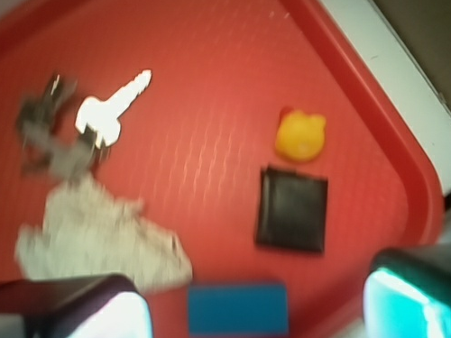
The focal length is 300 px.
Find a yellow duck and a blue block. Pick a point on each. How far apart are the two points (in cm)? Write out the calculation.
Yellow duck: pixel (300, 132), depth ≈ 19.3 cm
Blue block: pixel (243, 310), depth ≈ 18.1 cm
Gap across the image ≈ 11.7 cm
Depth gap = 19.3 − 18.1 = 1.2 cm
Distance = √(gap across the image² + depth gap²) = √(11.7² + 1.2²) = 11.8 cm
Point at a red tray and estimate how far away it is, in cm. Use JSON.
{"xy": [238, 44], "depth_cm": 21.6}
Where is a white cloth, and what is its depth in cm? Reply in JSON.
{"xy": [94, 233], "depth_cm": 17.9}
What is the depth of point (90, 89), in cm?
20.3
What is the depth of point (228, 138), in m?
0.208
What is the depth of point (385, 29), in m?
0.230
